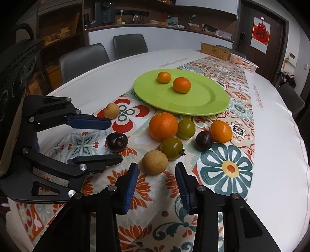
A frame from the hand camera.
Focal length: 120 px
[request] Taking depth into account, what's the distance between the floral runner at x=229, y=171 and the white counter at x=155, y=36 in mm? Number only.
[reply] 1583
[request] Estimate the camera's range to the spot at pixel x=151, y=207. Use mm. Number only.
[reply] 108
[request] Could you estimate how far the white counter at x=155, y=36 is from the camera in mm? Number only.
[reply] 1117
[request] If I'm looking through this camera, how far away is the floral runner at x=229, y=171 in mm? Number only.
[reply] 135
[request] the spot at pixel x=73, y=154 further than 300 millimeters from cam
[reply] No
